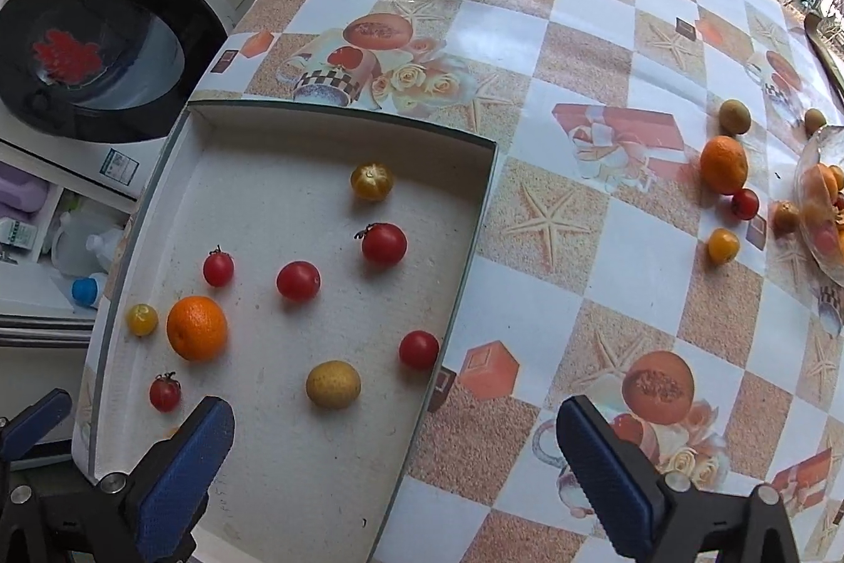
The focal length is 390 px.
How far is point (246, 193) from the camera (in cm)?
23.1
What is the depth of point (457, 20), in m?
0.23
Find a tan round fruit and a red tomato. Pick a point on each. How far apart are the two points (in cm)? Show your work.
Tan round fruit: pixel (332, 384), depth ≈ 17.9 cm
Red tomato: pixel (297, 282), depth ≈ 19.6 cm
Difference in the image plane ≈ 5.3 cm
Depth difference = 19.6 − 17.9 = 1.7 cm
Total distance = √(difference in the image plane² + depth difference²) = √(5.3² + 1.7²) = 5.6 cm
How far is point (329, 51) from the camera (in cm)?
23.9
